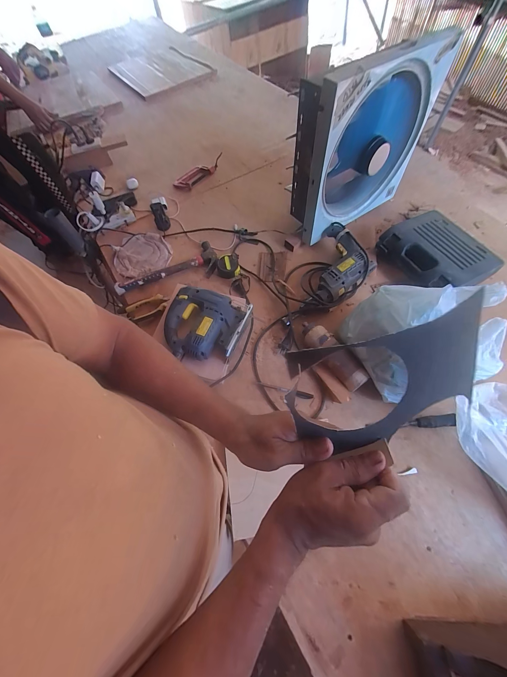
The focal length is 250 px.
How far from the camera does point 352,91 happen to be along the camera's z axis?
1.601 ft

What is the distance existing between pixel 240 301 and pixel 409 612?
697 millimetres

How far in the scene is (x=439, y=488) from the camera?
20.80 inches

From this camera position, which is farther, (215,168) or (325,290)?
(215,168)

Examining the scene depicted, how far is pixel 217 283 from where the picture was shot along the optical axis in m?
0.785

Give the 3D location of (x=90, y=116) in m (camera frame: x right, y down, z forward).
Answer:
(-0.749, -1.020, 1.152)

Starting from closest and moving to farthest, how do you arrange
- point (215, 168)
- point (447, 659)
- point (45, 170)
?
point (447, 659)
point (215, 168)
point (45, 170)

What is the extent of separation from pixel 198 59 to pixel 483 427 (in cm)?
212.8

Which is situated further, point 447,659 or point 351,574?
point 351,574

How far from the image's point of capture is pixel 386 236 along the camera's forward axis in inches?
29.68

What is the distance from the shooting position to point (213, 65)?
1.453 m

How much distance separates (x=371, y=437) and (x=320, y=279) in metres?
0.532

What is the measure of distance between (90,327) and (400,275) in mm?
779

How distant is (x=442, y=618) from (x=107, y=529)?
62.2 centimetres

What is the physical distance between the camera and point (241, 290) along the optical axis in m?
0.751

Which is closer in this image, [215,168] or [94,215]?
[94,215]

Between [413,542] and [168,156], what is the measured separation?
1542 mm

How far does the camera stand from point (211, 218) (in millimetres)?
917

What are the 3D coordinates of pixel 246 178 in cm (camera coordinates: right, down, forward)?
(-2.9, -62.4, 97.8)

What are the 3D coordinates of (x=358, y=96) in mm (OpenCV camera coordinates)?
(214, -495, 513)

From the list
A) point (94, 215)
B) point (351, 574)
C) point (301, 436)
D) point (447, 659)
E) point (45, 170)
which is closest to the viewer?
point (301, 436)

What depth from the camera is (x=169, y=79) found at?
1.424 m

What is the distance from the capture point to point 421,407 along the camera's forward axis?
23.8 cm
